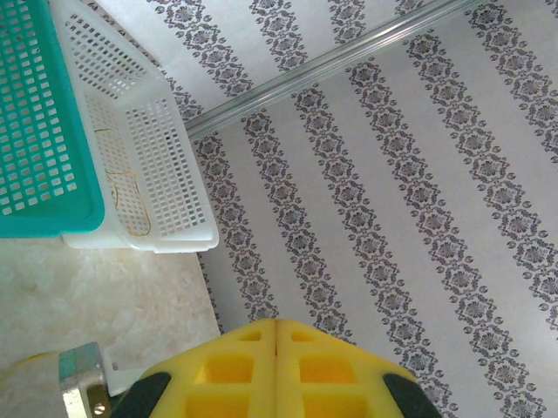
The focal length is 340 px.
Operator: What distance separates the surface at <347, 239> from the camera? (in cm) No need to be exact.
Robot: 72cm
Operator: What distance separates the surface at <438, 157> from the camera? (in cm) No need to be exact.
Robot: 70cm
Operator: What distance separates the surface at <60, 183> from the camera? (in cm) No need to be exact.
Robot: 33cm
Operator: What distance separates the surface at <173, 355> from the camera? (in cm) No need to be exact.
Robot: 52cm
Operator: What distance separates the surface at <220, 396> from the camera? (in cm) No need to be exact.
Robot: 6cm
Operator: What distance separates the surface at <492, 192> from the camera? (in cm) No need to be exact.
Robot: 66cm
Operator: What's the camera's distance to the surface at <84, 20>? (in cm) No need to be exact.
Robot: 46cm
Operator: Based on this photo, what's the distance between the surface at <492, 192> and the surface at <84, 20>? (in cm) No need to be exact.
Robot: 74cm
